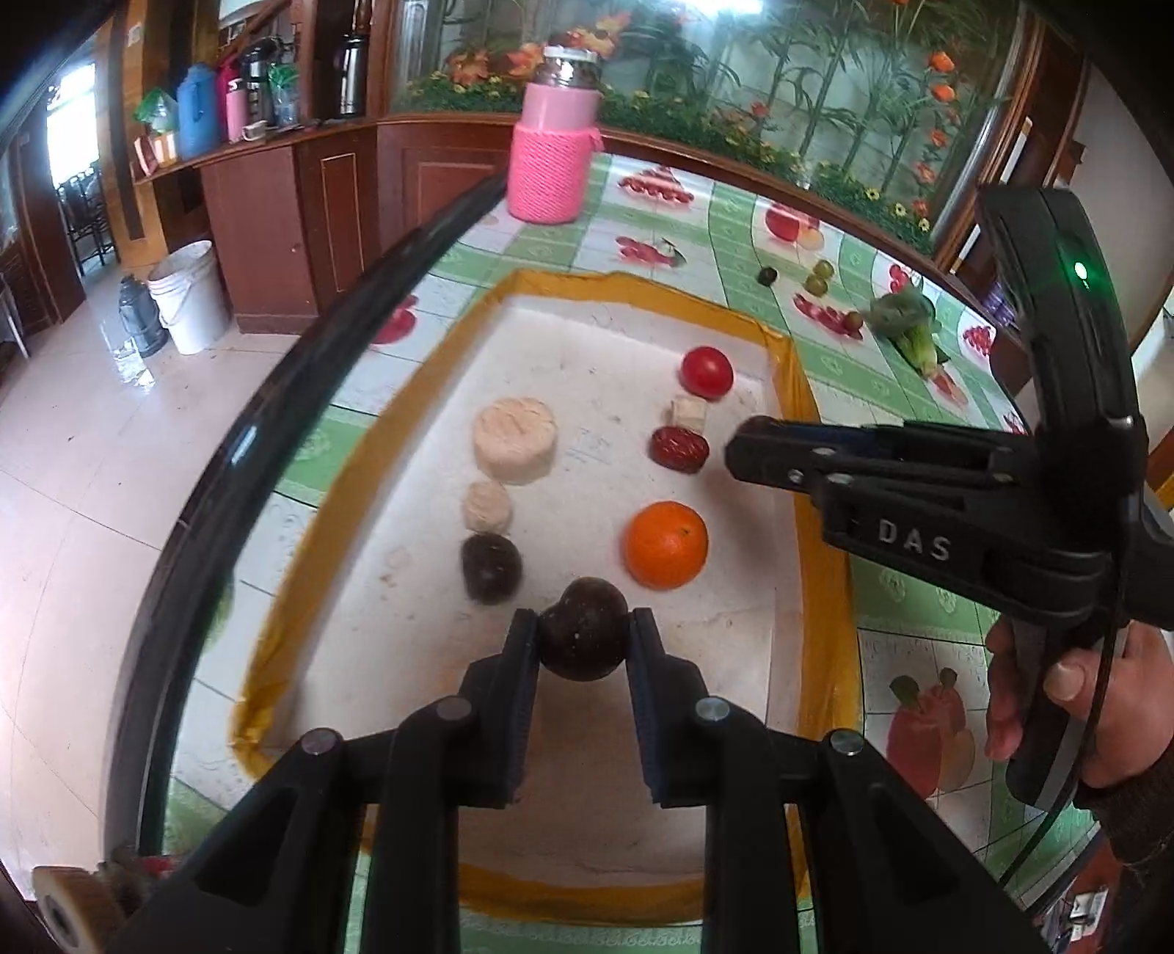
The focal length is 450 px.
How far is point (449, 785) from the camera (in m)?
0.063
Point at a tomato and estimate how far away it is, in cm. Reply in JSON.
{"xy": [706, 372], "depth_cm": 24.4}
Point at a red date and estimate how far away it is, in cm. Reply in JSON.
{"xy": [674, 448], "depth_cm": 21.5}
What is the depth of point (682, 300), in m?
0.251
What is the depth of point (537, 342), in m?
0.261
